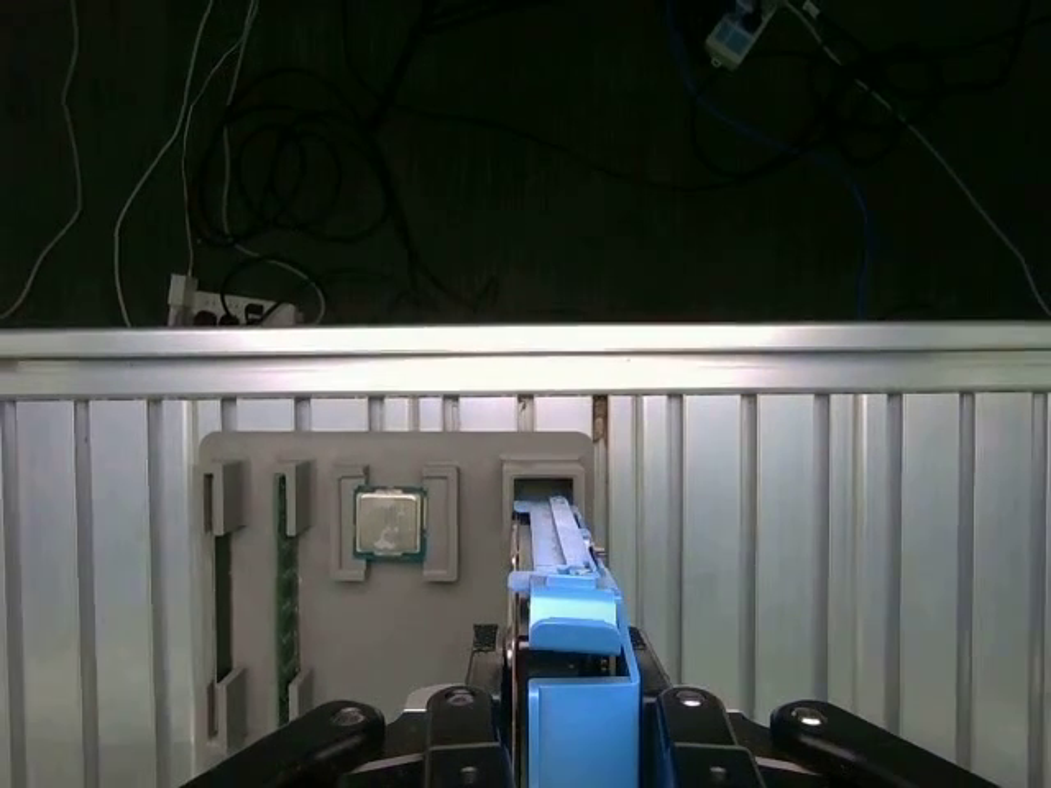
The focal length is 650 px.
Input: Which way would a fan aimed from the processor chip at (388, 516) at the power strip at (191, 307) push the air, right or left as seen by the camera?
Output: left
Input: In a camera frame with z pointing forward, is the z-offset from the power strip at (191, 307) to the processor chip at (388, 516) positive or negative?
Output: negative
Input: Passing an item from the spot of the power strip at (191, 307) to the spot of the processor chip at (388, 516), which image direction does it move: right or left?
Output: right
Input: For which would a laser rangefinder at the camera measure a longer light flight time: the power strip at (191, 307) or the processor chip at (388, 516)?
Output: the power strip
